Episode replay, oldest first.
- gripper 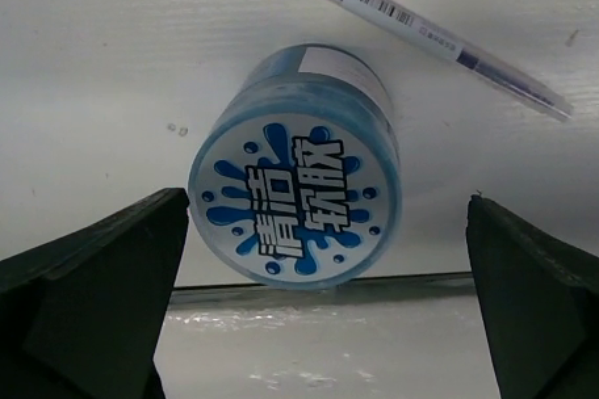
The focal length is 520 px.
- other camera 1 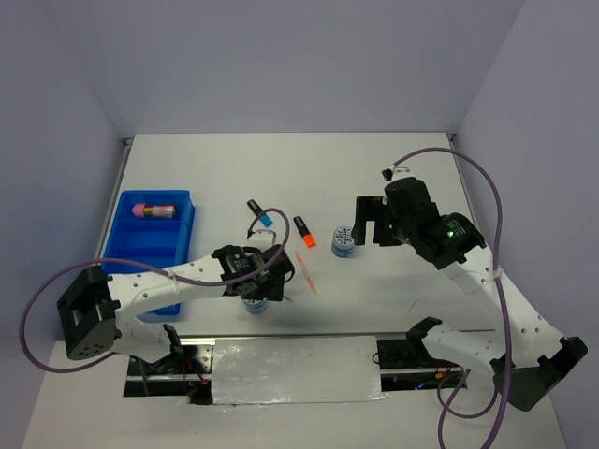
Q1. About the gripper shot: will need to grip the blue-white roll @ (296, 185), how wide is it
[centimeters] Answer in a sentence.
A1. The real width of the blue-white roll @ (296, 185) is roughly 6.0cm.

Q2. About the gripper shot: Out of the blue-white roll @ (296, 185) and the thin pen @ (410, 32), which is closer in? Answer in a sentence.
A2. The blue-white roll @ (296, 185) and the thin pen @ (410, 32) differ in depth, and the closer of them is the blue-white roll.

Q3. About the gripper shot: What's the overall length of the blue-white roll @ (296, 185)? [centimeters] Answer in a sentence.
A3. The real-world length of the blue-white roll @ (296, 185) comes to approximately 8.4cm.

